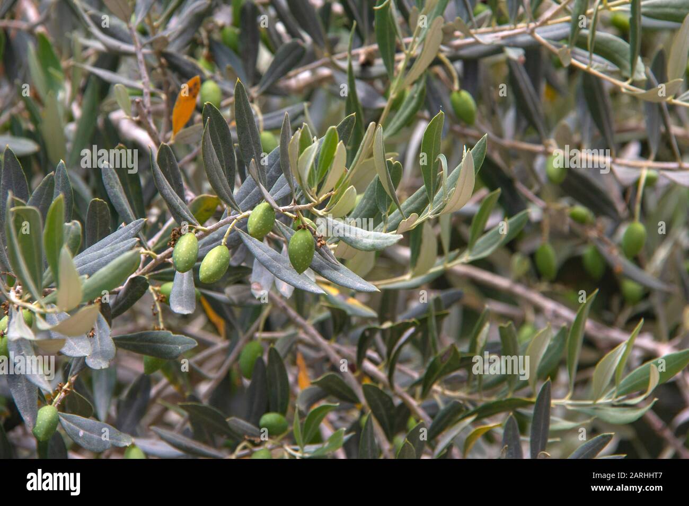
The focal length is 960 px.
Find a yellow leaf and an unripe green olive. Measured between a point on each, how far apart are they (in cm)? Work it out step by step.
Yellow leaf: pixel (185, 103), depth: about 49.9 cm
Unripe green olive: pixel (301, 250), depth: about 38.3 cm
Offset across the image: about 10.1 cm
Depth offset = 49.9 - 38.3 = 11.6 cm
Straight-line distance = sqrt(offset across the image^2 + depth offset^2) = sqrt(10.1^2 + 11.6^2) = 15.4 cm
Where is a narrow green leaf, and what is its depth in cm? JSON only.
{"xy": [577, 338], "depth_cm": 50.2}
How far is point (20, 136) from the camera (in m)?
0.57
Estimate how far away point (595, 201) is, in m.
0.64
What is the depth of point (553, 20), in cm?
52.1
